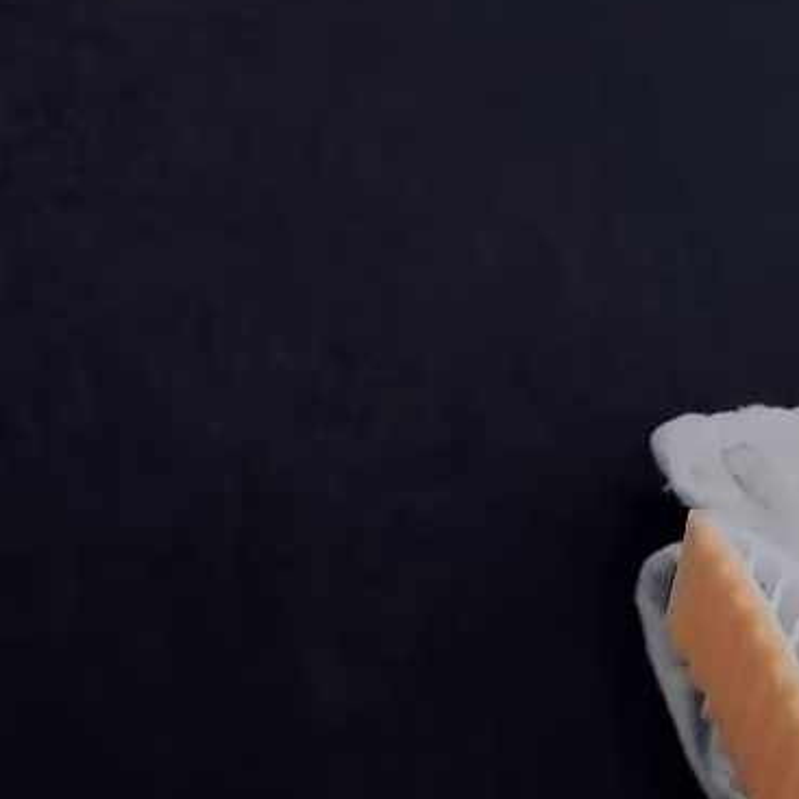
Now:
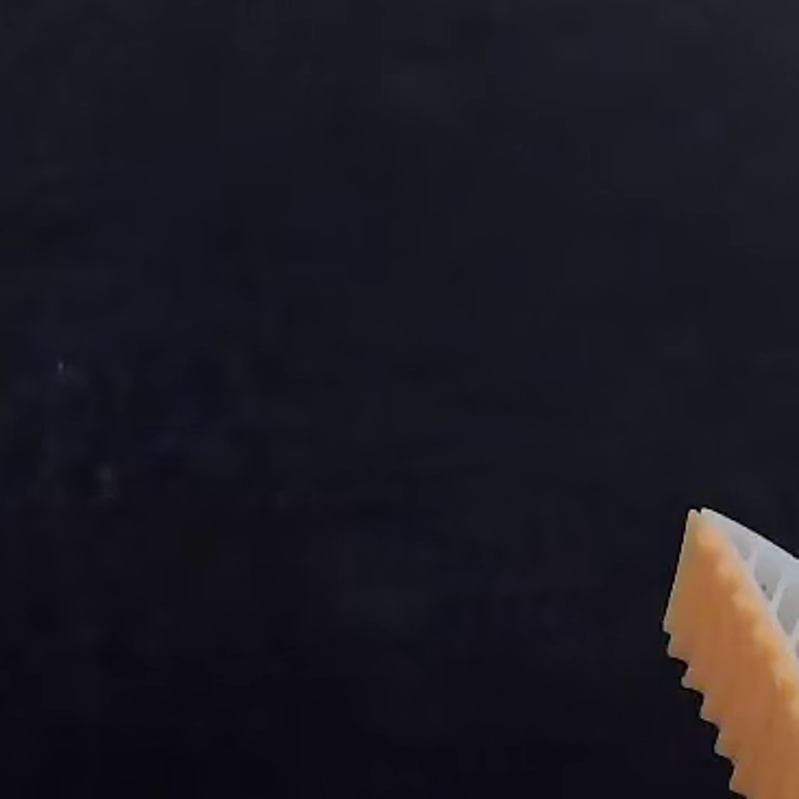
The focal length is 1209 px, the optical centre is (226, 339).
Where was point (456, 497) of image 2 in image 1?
[11, 591]
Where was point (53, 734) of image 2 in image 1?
out of view
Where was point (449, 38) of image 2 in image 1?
[10, 20]
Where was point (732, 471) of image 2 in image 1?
[359, 502]
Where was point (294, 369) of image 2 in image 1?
out of view
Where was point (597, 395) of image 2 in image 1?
[178, 437]
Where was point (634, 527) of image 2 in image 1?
[231, 595]
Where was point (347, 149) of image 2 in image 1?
out of view
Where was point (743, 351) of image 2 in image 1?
[372, 345]
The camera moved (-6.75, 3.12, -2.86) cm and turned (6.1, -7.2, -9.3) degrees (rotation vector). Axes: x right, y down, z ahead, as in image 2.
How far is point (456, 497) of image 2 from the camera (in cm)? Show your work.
In image 1: (11, 591)
Lens distortion: too large to triangulate
Estimated depth: about 23.7 cm
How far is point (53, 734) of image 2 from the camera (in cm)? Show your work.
In image 1: out of view, so can't triangulate
Estimated depth: about 20.1 cm
